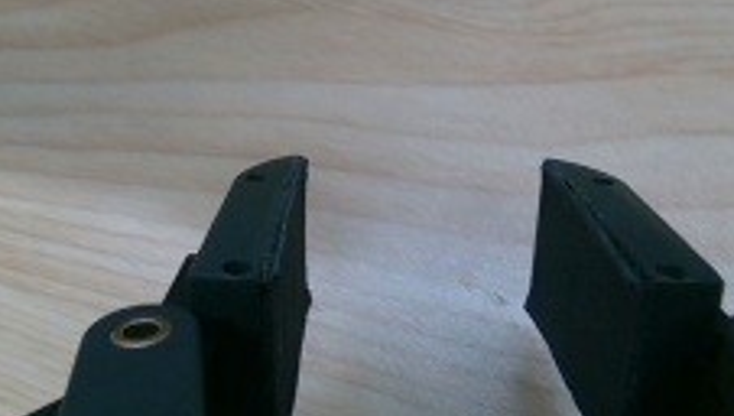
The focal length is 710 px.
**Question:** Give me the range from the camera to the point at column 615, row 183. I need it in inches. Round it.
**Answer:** about 4 in

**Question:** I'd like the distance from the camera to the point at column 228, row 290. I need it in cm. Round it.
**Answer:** about 7 cm

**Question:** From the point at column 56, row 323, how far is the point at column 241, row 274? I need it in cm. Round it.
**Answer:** about 7 cm

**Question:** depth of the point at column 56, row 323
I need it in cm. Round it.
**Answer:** about 13 cm

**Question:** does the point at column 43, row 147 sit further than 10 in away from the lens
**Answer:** nope

